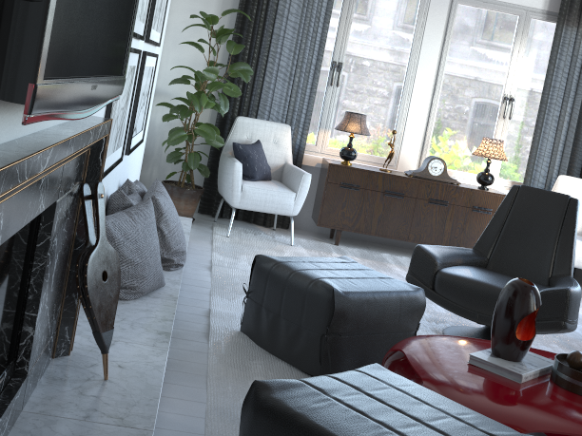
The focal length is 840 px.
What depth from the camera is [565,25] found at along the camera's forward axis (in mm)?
6573

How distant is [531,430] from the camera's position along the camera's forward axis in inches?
101

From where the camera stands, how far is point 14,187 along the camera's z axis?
1.43 metres

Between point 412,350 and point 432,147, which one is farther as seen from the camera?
point 432,147

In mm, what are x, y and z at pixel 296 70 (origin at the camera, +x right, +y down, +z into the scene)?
(40, -1131, 6401)

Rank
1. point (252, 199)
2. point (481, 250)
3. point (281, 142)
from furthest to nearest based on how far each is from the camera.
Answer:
point (281, 142) → point (252, 199) → point (481, 250)

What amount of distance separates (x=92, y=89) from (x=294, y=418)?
0.91 meters

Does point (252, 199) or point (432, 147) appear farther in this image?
point (432, 147)

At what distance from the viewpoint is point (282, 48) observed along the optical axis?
21.0 feet

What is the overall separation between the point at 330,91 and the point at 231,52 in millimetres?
1116

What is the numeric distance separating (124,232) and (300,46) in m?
3.35

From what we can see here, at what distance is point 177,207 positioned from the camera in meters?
6.05

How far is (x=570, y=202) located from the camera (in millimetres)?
4564

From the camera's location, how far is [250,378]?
3282 millimetres

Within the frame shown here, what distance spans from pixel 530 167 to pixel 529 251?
2311mm

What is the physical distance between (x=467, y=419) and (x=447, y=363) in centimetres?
72

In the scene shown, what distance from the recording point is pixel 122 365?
2735 mm

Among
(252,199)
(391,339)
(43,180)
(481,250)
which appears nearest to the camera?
(43,180)

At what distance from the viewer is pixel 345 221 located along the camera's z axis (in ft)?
20.7

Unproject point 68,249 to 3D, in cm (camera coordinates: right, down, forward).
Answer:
(-67, 9, 257)

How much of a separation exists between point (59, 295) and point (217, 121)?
4052 millimetres

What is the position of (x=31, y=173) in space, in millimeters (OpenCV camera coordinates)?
(-482, -83, 1558)

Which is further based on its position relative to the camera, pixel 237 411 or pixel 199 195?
pixel 199 195
